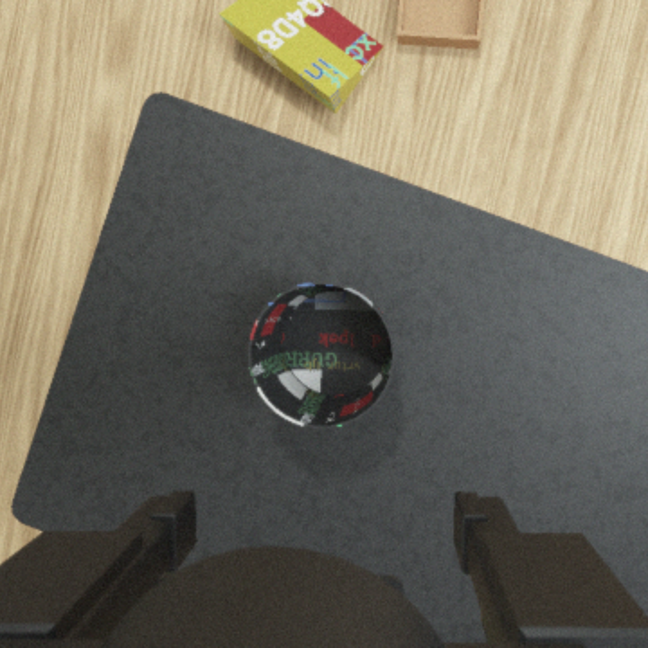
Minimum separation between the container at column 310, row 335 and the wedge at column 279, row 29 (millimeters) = 100
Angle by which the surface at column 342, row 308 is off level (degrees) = 0
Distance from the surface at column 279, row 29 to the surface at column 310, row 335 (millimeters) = 170
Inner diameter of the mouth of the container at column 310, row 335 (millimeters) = 69
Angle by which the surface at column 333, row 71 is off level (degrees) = 32
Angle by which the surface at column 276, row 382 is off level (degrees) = 87
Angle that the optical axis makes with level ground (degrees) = 81
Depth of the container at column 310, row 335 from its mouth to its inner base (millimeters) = 60
